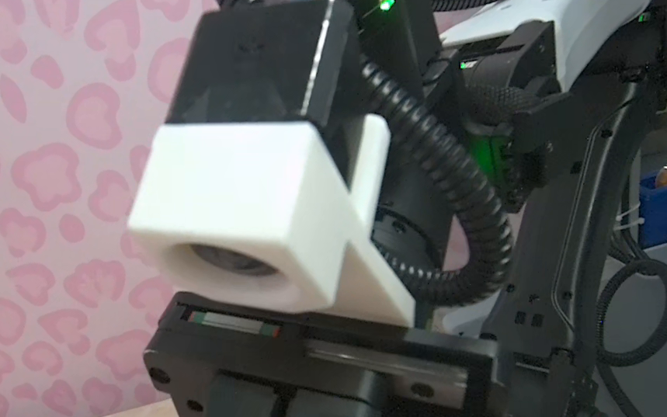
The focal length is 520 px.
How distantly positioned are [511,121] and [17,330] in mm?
673

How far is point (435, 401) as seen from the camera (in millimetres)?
146

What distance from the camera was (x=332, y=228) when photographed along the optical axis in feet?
0.31

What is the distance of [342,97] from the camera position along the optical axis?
0.10 m

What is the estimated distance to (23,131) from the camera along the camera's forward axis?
58.0 centimetres

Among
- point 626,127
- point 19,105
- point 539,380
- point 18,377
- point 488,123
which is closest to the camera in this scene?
point 488,123

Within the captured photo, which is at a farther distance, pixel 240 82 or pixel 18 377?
pixel 18 377

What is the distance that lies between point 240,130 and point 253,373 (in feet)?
0.25

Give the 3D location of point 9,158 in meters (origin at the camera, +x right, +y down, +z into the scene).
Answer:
(-0.395, -0.063, 0.583)

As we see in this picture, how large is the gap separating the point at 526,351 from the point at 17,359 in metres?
0.64

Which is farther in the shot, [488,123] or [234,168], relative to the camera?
[488,123]

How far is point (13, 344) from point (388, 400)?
2.279 ft

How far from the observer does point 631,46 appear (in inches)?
14.71

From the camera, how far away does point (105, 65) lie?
1.929 feet

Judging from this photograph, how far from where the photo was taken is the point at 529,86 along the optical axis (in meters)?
0.26

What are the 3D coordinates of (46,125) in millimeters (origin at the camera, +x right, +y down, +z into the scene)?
(-343, -98, 586)

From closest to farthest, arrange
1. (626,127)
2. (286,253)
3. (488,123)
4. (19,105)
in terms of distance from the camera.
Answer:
(286,253) < (488,123) < (626,127) < (19,105)

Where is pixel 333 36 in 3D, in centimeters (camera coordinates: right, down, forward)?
(-0.1, -2.5, 9.3)

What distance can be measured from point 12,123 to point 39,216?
0.11 meters

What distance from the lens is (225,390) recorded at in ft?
0.45

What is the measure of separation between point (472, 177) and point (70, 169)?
59.5 cm

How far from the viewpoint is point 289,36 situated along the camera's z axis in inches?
3.62

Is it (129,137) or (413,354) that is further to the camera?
(129,137)
